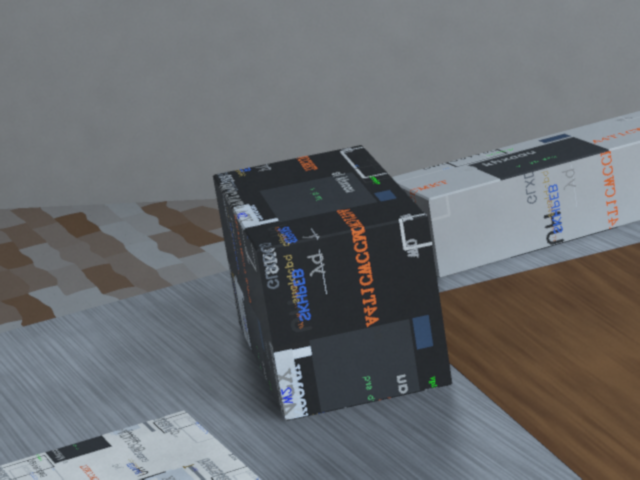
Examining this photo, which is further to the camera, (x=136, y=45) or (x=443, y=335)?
(x=136, y=45)

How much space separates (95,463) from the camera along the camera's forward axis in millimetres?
784

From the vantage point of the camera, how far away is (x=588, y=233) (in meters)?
0.953

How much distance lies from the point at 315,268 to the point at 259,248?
0.91 inches

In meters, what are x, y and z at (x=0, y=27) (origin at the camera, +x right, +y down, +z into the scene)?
(-0.584, -0.388, 3.742)

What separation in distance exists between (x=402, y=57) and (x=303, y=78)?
18.8 centimetres

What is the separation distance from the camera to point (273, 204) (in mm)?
829

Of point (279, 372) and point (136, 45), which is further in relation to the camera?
point (136, 45)

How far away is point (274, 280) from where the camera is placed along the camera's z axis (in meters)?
0.778

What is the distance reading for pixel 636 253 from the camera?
918mm

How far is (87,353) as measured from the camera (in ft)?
2.974

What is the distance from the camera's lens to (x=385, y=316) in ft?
2.594

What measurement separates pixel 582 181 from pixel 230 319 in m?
0.175

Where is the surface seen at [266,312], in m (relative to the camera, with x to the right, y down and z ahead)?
(-0.020, 0.028, 0.783)

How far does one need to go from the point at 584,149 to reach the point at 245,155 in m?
2.721

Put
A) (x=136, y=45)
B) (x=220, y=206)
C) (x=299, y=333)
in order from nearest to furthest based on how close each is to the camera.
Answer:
(x=299, y=333) → (x=220, y=206) → (x=136, y=45)

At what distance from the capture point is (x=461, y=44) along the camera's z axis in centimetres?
345.1
